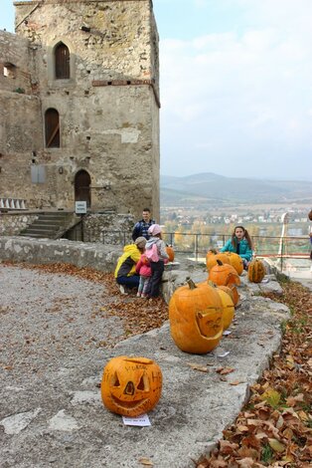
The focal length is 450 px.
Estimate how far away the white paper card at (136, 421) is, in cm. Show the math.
Edge pixels: (122, 423), (149, 420)
True span ≈ 19.1 cm
Span in pixels = √((149 − 122)² + (423 − 420)²) = 27 px
Distance = focal length × true span ÷ span in pixels = 450 × 19.1 ÷ 27 = 318.3 cm
